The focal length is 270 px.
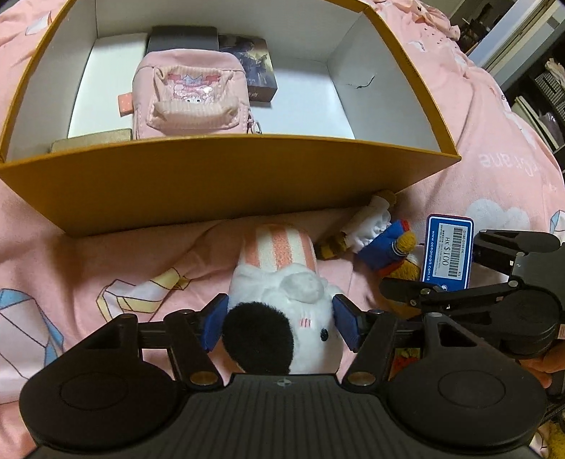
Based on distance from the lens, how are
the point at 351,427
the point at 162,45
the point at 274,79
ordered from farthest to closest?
the point at 274,79
the point at 162,45
the point at 351,427

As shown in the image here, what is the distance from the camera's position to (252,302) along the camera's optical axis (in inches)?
4.81

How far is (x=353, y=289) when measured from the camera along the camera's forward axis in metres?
0.215

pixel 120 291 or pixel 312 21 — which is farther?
pixel 312 21

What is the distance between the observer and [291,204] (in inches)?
7.95

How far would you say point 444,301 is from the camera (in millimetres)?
138

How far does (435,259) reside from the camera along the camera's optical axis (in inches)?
6.63

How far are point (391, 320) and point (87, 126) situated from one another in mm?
226

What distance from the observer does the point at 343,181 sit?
0.177 meters

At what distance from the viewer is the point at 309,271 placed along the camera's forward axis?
0.148m

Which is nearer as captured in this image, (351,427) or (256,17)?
(351,427)

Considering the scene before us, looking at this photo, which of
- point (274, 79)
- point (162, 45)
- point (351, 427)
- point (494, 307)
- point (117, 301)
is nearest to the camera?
point (351, 427)

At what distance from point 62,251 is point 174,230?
85 mm

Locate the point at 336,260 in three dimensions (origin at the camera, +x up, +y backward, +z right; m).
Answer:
(-0.026, -0.222, 0.045)

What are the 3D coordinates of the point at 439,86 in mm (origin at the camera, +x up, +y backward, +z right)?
(182, -259, 196)

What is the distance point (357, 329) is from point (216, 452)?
77 mm

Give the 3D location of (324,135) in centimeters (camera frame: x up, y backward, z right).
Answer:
(10.0, -27.0, 4.4)

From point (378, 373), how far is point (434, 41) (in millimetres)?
983

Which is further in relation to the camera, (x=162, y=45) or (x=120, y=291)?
(x=162, y=45)

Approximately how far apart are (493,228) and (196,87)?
277mm

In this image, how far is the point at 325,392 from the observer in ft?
0.182

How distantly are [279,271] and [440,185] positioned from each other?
0.179 metres

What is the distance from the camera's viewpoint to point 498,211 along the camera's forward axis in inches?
7.55
